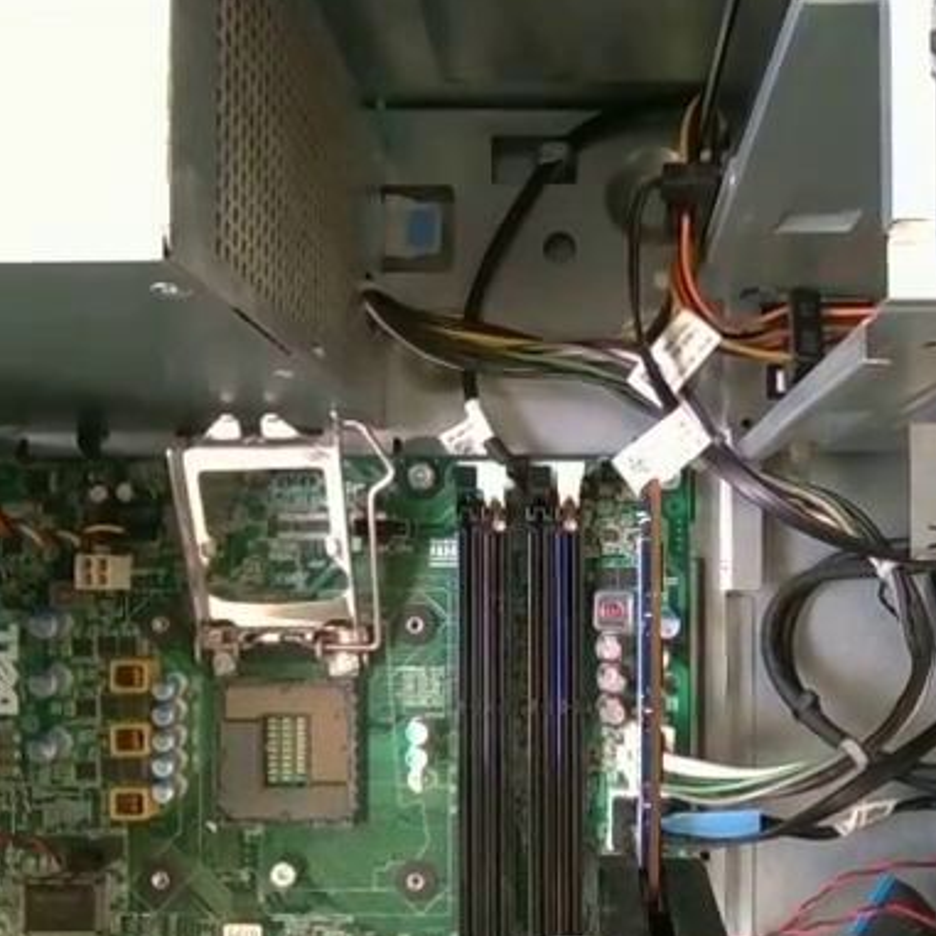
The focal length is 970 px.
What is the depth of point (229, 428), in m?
0.259
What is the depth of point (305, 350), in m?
0.213
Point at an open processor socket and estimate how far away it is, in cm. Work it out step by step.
Pixel: (291, 738)
Edges: (288, 681), (288, 819)
Size in the image = 819 - 681 = 138 px
True size: about 4.0 cm
Depth = focal length * true size / size in the image = 970 * 4.0 / 138 = 28.1 cm
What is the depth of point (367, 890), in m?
0.283
